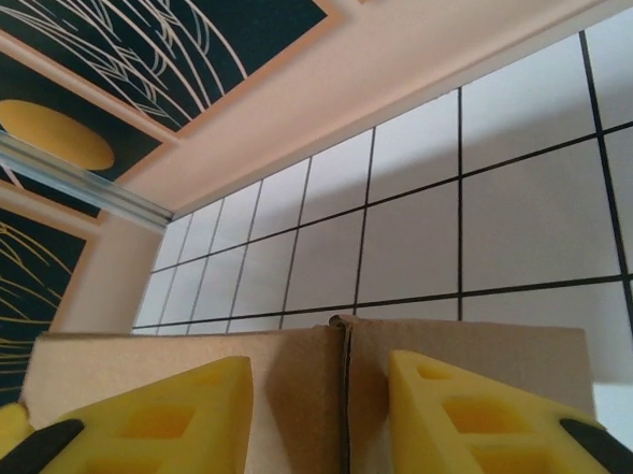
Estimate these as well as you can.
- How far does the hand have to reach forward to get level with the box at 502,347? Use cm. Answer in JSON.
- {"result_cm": 3.2}
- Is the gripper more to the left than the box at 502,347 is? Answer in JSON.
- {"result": true}
